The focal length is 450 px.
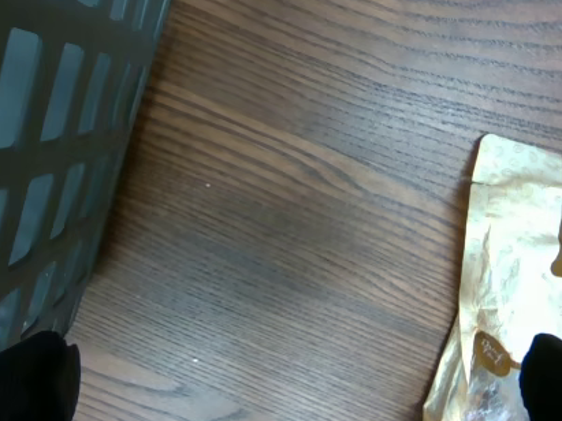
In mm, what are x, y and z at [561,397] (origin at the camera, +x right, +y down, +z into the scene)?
(51, 34, 81)

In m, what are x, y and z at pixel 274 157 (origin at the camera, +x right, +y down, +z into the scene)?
(-0.004, -0.028, 0.238)

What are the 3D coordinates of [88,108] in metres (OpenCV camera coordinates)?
(-0.073, -0.039, 0.167)

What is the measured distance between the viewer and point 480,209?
0.23m

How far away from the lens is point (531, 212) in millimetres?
229

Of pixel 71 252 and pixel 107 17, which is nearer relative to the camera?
pixel 107 17

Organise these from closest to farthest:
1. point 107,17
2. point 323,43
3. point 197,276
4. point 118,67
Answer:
point 107,17
point 118,67
point 323,43
point 197,276

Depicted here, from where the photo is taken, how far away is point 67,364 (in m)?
0.10

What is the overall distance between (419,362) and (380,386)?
1.04 inches

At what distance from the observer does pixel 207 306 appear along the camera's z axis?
10.16 inches

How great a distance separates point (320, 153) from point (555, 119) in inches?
4.82

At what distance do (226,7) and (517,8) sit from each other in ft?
0.48

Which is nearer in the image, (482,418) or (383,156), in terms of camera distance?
(383,156)

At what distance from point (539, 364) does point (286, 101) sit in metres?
0.17

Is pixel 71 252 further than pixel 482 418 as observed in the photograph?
No

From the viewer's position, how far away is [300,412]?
0.27 meters

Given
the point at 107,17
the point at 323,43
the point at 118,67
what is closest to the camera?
the point at 107,17

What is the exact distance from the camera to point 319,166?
238 millimetres

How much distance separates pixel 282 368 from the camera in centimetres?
26.3

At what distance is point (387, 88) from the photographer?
0.23 meters

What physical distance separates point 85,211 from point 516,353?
0.23 meters

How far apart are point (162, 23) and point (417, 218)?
0.17 metres

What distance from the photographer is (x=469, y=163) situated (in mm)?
233
